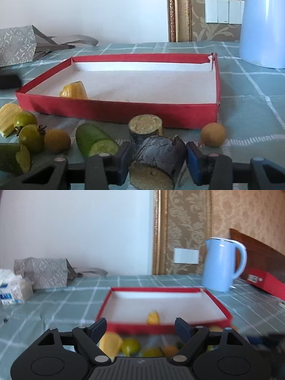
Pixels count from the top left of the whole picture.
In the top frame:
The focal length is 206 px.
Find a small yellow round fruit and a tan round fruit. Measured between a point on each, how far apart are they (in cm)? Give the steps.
Small yellow round fruit: at (57, 141), depth ≈ 20.1 cm
Tan round fruit: at (213, 134), depth ≈ 20.2 cm
Gap in the image plane ≈ 16.7 cm
Depth gap = 20.2 − 20.1 = 0.1 cm
Straight-line distance = √(gap in the image plane² + depth gap²) = √(16.7² + 0.1²) = 16.7 cm
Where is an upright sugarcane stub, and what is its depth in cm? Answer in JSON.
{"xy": [145, 127], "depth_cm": 19.5}
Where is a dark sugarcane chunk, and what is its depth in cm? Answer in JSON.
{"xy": [158, 164], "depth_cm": 11.2}
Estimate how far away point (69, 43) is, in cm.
68.8
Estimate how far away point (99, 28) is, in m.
0.802
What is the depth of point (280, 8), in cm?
37.1
